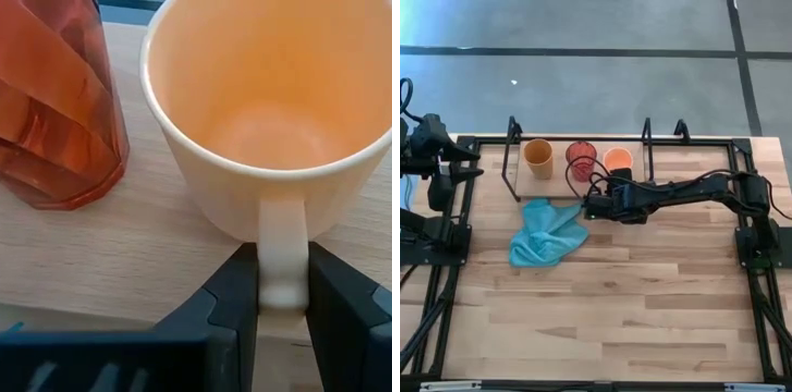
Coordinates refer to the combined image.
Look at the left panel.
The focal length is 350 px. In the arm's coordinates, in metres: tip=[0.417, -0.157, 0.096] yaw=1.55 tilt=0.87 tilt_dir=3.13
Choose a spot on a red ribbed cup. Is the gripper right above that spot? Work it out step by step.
Red ribbed cup: pixel (15, 99)
Spot straight below the gripper: (283, 256)
Offset right in the image ≈ -0.087 m
Offset up in the image ≈ 0.045 m
Image right, in the arm's axes = (cos(yaw), sin(yaw)) = (cos(1.55), sin(1.55)) = (0.021, 1.000)
Image up, in the arm's axes = (-sin(yaw), cos(yaw)) = (-1.000, 0.021)
Move = offset right × image right + offset up × image up = -0.087 × (0.021, 1.000) + 0.045 × (-1.000, 0.021) = (-0.047, -0.086) m
Target = tip + move = (0.417, -0.157) + (-0.047, -0.086) = (0.370, -0.243) m
Distance to move = √((-0.047)² + (-0.086)²) = 0.098 m
Lined up (within 0.02 m)? 0.098 ≥ 0.02, so no
